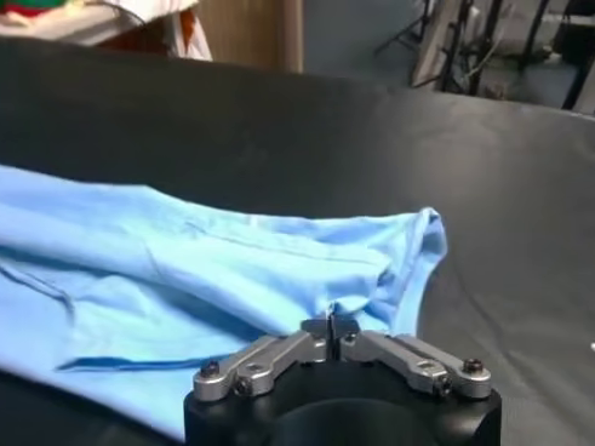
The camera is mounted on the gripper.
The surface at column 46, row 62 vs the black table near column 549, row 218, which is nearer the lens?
the black table near column 549, row 218
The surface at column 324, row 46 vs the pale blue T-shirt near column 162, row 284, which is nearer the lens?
the pale blue T-shirt near column 162, row 284
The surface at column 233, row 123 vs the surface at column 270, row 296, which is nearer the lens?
the surface at column 270, row 296
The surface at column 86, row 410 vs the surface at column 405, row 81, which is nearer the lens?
the surface at column 86, row 410
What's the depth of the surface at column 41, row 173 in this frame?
406 mm
